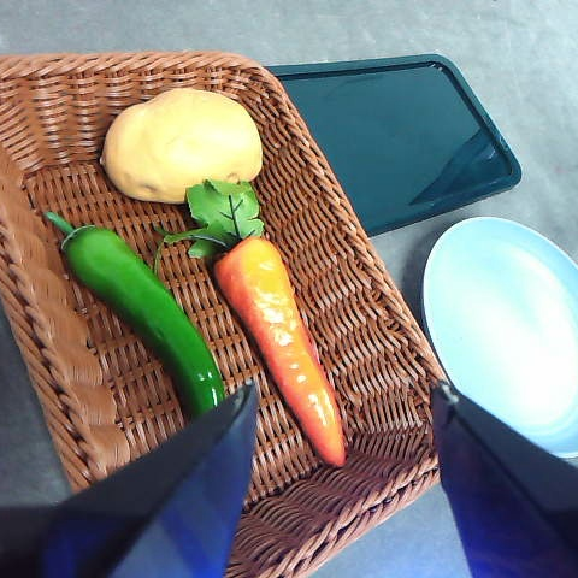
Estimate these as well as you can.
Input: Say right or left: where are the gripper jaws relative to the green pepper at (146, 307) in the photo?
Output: right
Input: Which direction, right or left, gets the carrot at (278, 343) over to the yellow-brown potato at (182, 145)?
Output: left
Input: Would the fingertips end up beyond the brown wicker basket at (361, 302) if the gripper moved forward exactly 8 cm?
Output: no
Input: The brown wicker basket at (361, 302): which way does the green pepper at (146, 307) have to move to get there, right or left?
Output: right
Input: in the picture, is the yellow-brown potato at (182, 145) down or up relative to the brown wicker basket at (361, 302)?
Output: up
